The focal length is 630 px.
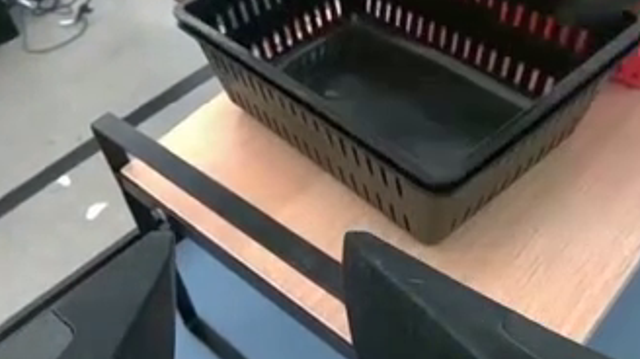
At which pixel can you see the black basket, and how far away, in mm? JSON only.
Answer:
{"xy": [416, 84], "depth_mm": 317}

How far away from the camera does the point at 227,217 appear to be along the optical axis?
231 mm

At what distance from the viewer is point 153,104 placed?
1.972 m

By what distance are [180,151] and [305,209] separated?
7.3 centimetres

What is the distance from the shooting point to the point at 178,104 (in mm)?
1955

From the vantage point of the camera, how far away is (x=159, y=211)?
289mm

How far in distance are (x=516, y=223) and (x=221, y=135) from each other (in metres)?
0.137

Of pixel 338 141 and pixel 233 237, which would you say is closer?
pixel 338 141

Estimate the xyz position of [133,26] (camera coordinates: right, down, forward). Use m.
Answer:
(-0.706, -0.581, 2.292)

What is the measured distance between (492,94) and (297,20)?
101 mm

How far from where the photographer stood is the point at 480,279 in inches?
9.66

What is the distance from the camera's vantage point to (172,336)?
0.307 feet

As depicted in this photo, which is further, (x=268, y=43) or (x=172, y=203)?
(x=268, y=43)

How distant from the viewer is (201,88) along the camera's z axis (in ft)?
6.549

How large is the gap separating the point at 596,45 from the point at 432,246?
3.93 inches

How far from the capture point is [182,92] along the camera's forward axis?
1.992 metres

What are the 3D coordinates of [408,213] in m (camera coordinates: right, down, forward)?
(0.031, 0.012, 0.239)

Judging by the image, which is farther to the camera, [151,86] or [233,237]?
[151,86]
